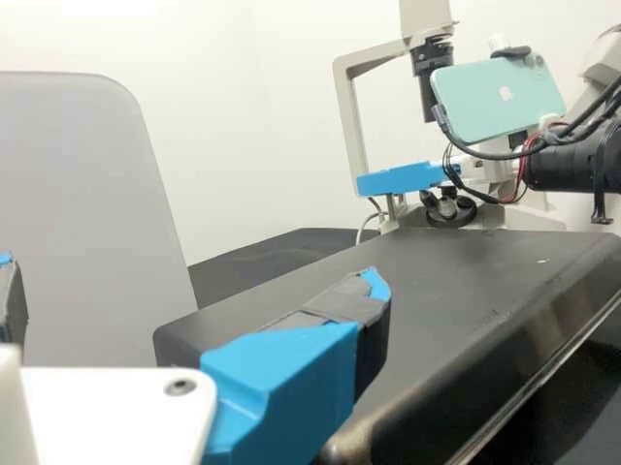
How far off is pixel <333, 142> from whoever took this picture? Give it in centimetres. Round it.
125 centimetres
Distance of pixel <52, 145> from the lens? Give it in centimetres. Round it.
38 centimetres
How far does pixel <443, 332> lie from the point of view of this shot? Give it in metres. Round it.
0.28 metres
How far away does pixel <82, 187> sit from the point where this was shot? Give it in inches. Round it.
15 inches
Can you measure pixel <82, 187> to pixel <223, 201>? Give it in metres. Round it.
0.86 metres
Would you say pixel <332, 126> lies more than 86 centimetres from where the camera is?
yes
